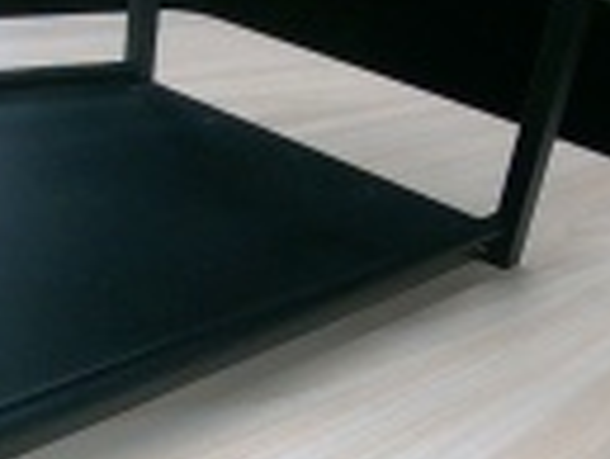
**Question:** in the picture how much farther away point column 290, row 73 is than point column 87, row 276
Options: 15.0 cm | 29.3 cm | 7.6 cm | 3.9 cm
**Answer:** 29.3 cm

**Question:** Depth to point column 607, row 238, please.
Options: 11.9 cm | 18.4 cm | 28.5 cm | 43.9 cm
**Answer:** 43.9 cm

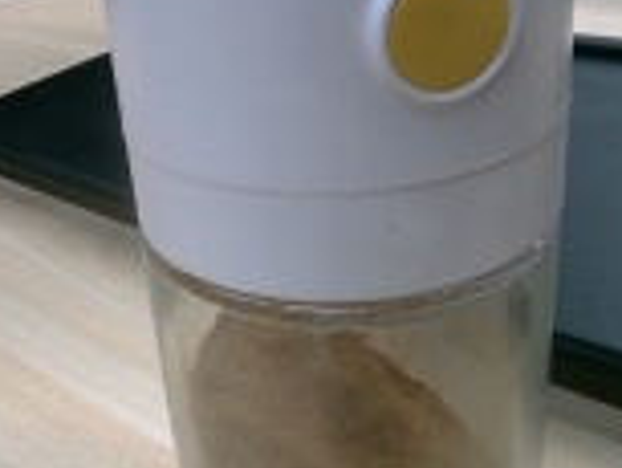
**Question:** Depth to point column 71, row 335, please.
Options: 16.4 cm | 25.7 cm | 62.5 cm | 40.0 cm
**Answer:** 25.7 cm

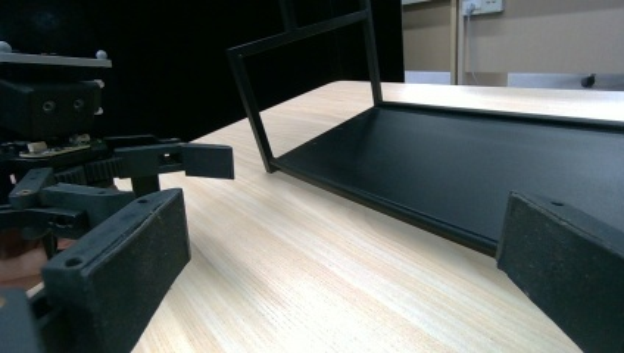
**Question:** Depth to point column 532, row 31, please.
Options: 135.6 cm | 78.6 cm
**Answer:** 135.6 cm

